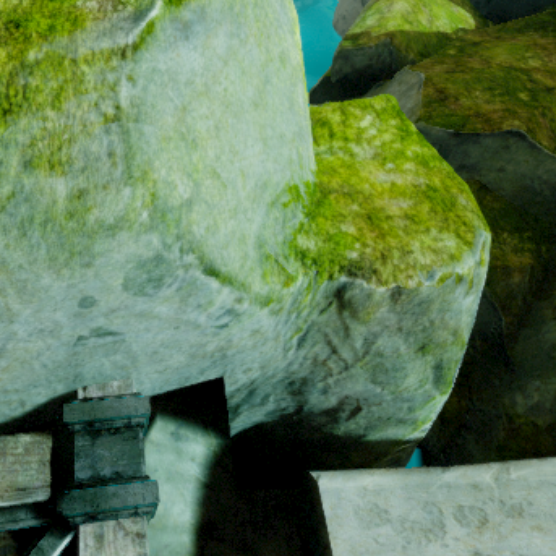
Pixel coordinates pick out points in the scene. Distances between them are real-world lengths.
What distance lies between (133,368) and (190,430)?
56 cm

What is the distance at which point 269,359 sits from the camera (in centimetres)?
354

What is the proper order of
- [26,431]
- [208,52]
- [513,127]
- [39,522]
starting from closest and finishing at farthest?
1. [208,52]
2. [39,522]
3. [26,431]
4. [513,127]

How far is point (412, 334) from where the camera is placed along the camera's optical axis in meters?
3.62

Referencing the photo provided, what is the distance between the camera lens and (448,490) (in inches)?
119

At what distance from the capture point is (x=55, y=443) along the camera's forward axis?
2677 millimetres

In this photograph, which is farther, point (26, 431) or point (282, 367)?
point (282, 367)

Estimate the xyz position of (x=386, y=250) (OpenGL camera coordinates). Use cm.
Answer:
(64, 19, -337)

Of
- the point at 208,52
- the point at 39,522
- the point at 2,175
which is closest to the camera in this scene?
the point at 2,175

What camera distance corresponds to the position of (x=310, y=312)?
3.41 metres

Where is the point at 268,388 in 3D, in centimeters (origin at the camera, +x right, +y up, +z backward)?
(-10, -75, -386)

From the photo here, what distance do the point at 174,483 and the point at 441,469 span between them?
1417 millimetres

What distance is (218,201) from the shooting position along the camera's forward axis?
250cm

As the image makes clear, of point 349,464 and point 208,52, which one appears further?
point 349,464

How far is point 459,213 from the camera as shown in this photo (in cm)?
367

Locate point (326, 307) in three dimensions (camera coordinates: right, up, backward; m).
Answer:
(0.27, -0.16, -3.39)

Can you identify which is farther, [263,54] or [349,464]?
[349,464]

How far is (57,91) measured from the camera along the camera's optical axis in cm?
182

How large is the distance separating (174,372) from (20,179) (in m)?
1.58

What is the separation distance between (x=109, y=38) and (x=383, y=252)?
212cm

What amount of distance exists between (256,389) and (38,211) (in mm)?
2264

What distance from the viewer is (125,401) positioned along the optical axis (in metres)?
2.79

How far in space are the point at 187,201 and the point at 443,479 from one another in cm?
196
